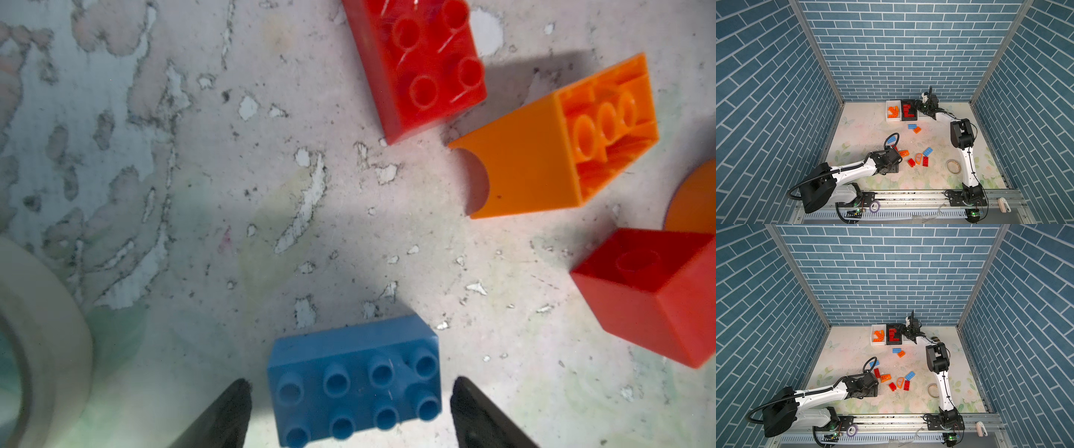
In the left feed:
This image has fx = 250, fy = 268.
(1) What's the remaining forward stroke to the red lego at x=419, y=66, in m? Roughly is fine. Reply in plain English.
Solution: Looking down the gripper's axis, the fingertips are behind the red lego at x=419, y=66 by 0.03 m.
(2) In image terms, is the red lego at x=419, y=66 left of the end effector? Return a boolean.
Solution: False
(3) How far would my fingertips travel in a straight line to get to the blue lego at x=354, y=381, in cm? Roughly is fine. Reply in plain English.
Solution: Measured at the fingertips, my distance to the blue lego at x=354, y=381 is 1 cm.
